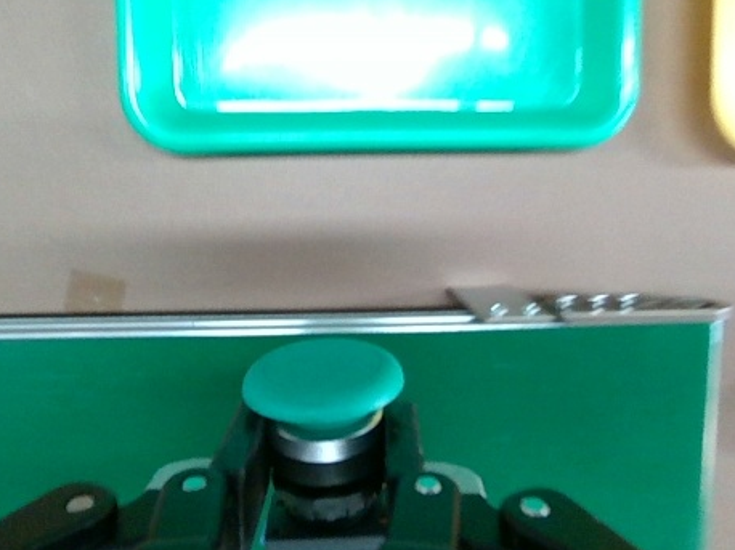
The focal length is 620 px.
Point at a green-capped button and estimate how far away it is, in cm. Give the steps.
Position in the image: (320, 387)
Opposite edges: (243, 394), (401, 383)
Span in pixels = sqrt((401 - 243)^2 + (394 - 383)^2) = 158 px
Real span ≈ 3.8 cm
Distance = focal length * real span / span in pixels = 620 * 3.8 / 158 = 14.9 cm
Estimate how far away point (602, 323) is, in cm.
27.3
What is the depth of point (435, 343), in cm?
26.8
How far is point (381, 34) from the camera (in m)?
0.321
